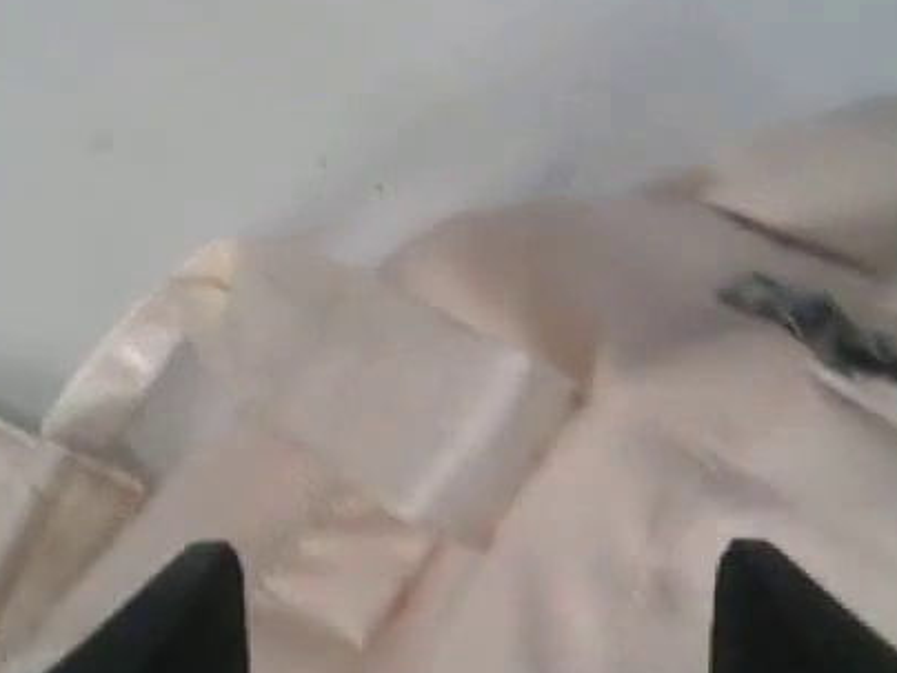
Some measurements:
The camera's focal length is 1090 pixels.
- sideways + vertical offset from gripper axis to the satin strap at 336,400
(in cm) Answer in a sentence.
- Go 3.3 centimeters left and 3.9 centimeters down.
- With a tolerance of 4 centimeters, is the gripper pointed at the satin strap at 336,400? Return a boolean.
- False
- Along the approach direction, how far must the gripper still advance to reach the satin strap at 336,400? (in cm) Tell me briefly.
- Estimated 14.4 centimeters.
